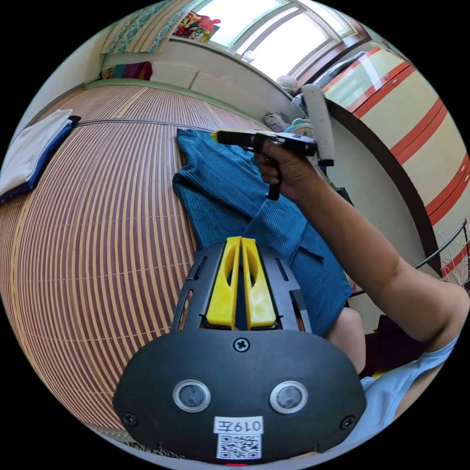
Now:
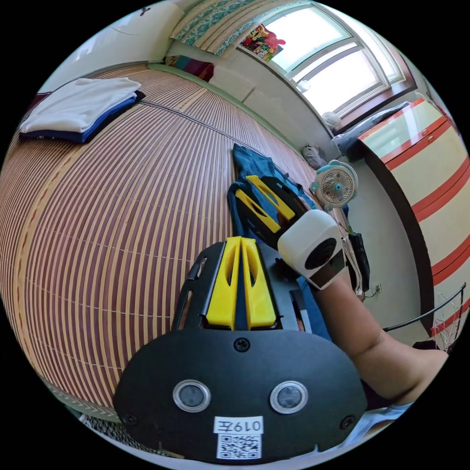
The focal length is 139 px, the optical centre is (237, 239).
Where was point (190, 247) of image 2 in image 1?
[138, 255]
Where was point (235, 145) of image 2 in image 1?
[178, 130]
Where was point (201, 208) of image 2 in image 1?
[143, 208]
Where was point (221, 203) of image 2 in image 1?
[166, 195]
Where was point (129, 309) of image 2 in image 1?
[99, 334]
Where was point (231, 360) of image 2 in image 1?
on the gripper
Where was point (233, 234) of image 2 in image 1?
[187, 225]
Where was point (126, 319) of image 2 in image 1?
[99, 345]
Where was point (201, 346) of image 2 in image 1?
on the gripper
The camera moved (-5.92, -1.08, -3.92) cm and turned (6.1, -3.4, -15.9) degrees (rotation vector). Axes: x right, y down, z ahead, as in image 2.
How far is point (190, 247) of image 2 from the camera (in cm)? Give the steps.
Match in image 1: (138, 255)
Lens distortion: too large to triangulate
Estimated depth ~ 21.2 cm
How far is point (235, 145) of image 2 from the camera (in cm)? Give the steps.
Match in image 1: (178, 130)
Lens distortion: too large to triangulate
Estimated depth ~ 39.6 cm
